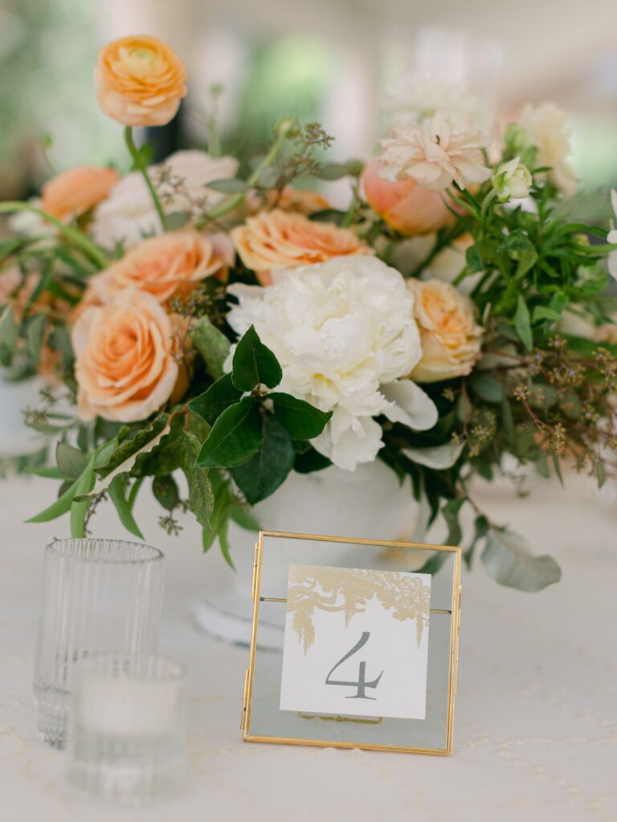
Using depth, how far is the table number card at (355, 642) from the tealight candle at (127, 725)?
180 mm
Find the depth of the glass photo frame at (354, 644).
799 mm
From the camera's point of view, is the table number card at (355, 642) more than 1000 mm away? True or false?
False
please estimate depth for the white candle at (128, 706)
668 mm
Pick the farther one: the tealight candle at (127, 725) or the gold picture frame at (355, 723).
The gold picture frame
